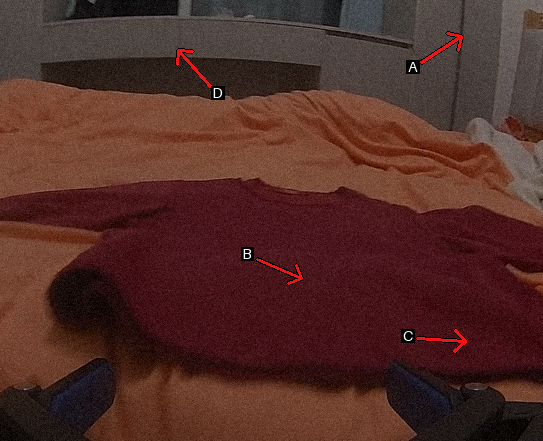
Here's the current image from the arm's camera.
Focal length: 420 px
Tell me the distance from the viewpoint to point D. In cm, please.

176.2 cm.

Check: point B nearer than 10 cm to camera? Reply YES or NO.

NO.

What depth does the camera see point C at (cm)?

22.1 cm.

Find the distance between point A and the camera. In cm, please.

187.4 cm.

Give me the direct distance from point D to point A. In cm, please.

140.9 cm.

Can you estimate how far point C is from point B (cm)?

11.8 cm.

